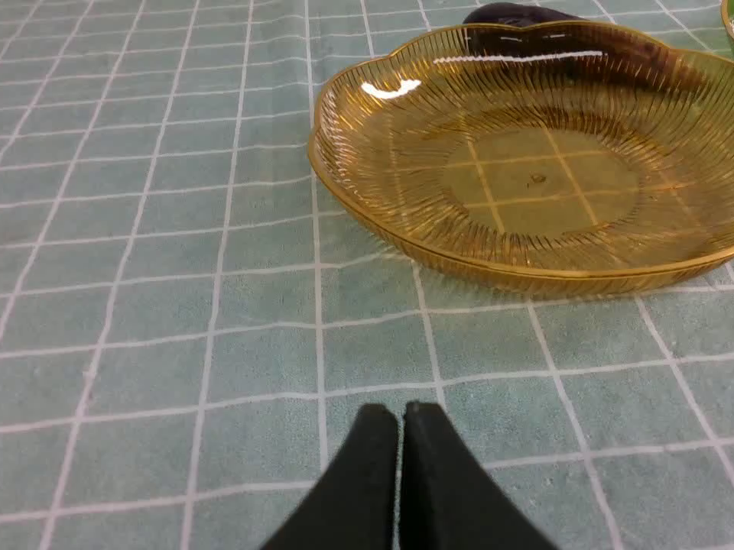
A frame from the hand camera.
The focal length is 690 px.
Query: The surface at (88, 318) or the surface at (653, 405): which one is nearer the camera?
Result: The surface at (653, 405).
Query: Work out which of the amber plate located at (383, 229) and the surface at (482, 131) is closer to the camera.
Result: The amber plate located at (383, 229).
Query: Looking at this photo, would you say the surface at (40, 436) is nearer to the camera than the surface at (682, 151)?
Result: Yes.
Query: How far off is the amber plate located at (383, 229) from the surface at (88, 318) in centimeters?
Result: 13.8 cm.
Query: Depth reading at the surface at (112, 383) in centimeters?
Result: 28.5 cm.
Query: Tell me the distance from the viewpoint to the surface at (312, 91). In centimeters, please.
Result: 47.0 cm.
